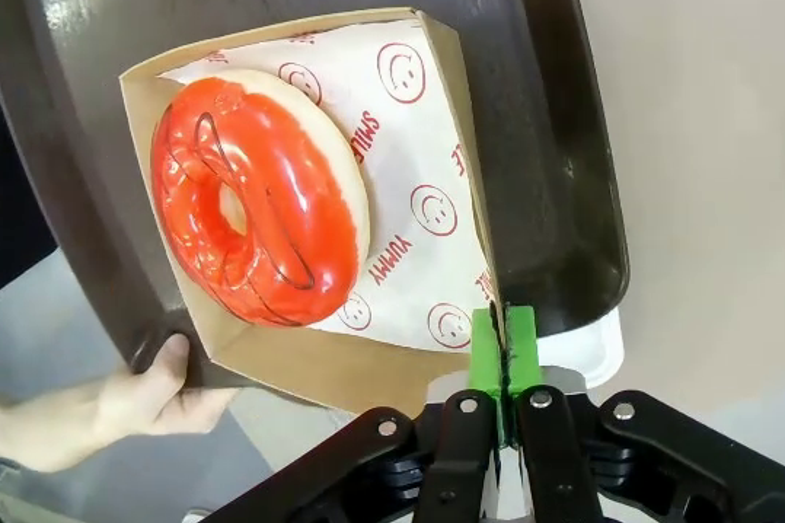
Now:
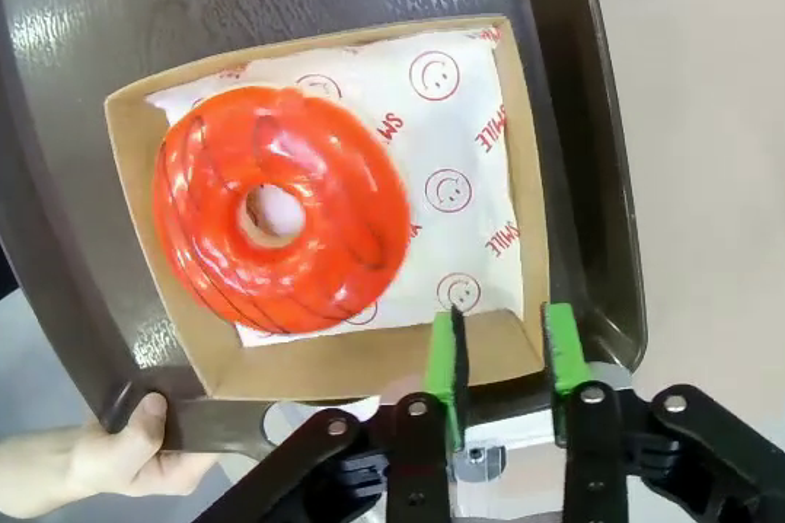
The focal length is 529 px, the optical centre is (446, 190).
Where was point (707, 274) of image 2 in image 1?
[709, 233]
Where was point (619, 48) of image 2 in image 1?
[615, 11]
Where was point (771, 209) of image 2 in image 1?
[772, 169]
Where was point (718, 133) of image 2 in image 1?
[717, 93]
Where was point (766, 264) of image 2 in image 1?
[770, 224]
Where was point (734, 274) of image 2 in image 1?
[737, 234]
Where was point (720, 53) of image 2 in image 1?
[716, 14]
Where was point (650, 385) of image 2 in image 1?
[656, 343]
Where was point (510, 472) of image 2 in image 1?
hidden
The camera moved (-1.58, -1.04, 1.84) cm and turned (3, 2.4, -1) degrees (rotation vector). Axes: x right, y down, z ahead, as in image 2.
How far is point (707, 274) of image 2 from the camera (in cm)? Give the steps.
In image 1: (709, 233)
Lens distortion: too large to triangulate
Depth ≈ 49.7 cm
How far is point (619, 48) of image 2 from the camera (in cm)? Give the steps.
In image 1: (615, 11)
Lens distortion: too large to triangulate
Depth ≈ 41.8 cm
